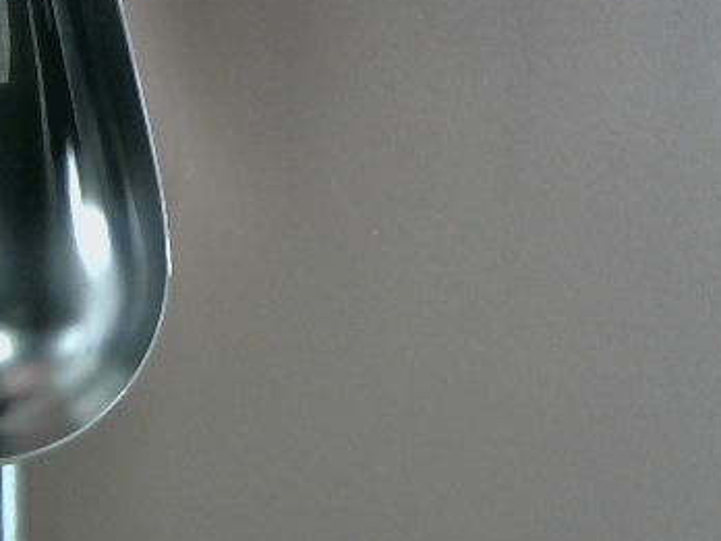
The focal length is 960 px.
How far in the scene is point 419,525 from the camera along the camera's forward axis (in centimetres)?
32.1

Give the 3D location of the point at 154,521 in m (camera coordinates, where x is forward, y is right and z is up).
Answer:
(0.311, -0.065, -0.079)

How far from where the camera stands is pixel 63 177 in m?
0.262

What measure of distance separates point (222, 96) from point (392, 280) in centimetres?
7.8

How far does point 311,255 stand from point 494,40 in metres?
0.087

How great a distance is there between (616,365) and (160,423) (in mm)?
147

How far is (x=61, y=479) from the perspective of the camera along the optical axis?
0.305 metres

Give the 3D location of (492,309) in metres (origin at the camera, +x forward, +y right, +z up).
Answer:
(0.308, 0.042, -0.012)

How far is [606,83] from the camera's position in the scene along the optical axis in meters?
0.296

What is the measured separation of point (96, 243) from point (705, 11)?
0.647 ft

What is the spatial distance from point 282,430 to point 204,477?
2.9 centimetres

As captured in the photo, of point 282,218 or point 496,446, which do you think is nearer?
point 282,218

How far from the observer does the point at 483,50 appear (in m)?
0.289

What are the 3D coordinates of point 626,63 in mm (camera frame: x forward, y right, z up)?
(295, 83, 65)

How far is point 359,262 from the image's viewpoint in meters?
0.300

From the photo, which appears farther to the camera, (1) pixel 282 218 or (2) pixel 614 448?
(2) pixel 614 448

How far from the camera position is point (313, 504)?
316mm

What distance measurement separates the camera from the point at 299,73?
28.5 cm

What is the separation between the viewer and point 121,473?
0.306 metres

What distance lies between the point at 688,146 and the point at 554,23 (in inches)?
2.32
